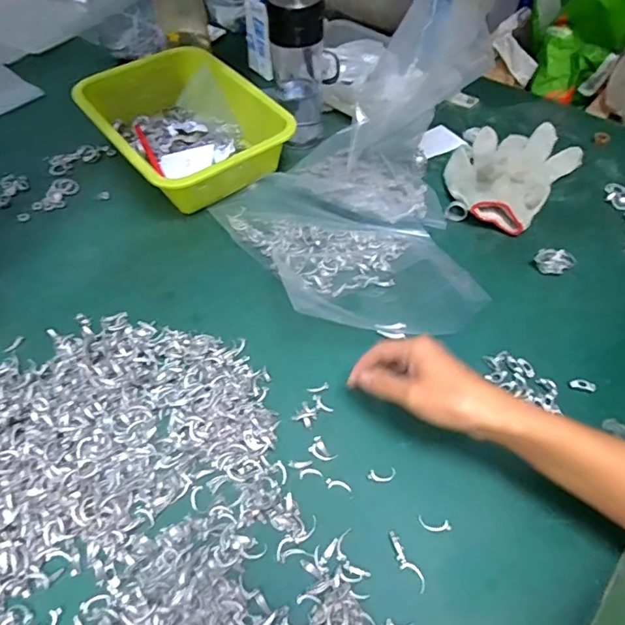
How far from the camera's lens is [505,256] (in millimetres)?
573

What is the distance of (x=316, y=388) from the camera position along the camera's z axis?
0.470 metres

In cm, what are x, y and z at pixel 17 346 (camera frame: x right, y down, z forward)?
(-29.4, 3.4, 50.3)

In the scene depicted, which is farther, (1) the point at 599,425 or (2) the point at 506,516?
(1) the point at 599,425

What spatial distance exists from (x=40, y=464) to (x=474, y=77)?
781 millimetres

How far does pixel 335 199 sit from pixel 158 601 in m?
0.448

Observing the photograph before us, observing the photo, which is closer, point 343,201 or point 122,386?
point 122,386

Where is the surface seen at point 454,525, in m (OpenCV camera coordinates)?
(0.112, 0.168, 0.396)

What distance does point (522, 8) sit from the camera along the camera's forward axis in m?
1.609

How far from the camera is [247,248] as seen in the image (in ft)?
1.899

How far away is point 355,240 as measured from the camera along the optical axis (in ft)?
1.890

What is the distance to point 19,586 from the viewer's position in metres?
0.374

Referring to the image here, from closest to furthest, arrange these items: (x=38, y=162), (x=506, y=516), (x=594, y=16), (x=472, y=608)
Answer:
(x=472, y=608), (x=506, y=516), (x=38, y=162), (x=594, y=16)

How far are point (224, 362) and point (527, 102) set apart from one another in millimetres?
625

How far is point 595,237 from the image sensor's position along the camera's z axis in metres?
0.585

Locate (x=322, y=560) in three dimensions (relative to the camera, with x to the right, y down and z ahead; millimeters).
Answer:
(8, 188, 382)

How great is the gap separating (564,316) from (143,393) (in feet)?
1.395

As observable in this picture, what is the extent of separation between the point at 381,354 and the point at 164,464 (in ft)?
0.677

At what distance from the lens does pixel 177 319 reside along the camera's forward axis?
0.525 m

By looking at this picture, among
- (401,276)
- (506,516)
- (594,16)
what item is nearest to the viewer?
(506,516)

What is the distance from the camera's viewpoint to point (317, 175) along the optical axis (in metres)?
0.638

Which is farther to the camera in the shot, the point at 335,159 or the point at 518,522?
the point at 335,159

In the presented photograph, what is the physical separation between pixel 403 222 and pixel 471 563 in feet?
1.197
